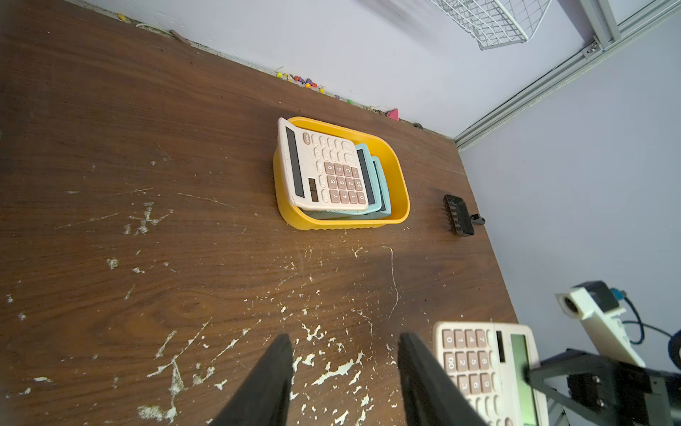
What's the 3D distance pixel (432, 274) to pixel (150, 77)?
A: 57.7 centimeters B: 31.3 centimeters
A
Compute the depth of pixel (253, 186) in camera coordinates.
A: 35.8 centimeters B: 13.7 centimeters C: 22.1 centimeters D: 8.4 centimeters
A
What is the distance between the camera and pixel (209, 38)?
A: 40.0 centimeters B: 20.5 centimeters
A
